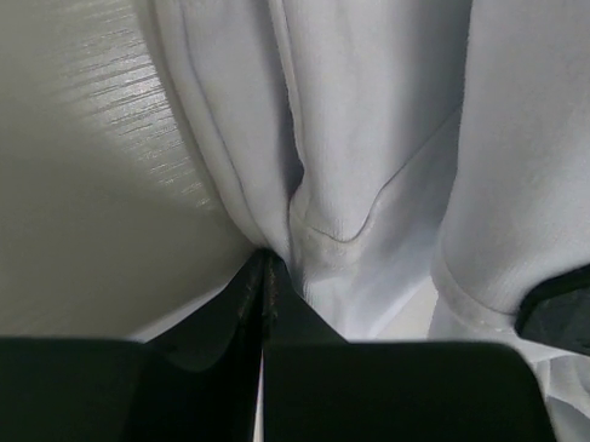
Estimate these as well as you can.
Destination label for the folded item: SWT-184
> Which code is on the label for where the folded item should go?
The destination label reads SWT-184.
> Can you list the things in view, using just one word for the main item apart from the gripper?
Fabric
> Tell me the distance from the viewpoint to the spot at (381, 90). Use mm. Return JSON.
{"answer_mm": 137}
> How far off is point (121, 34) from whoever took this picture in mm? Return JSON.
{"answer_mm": 85}
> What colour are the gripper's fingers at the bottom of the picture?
Black
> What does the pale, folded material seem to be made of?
It seems to be made of soft fabric with stitched seams.
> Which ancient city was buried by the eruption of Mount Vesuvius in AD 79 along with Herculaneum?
Pompeii
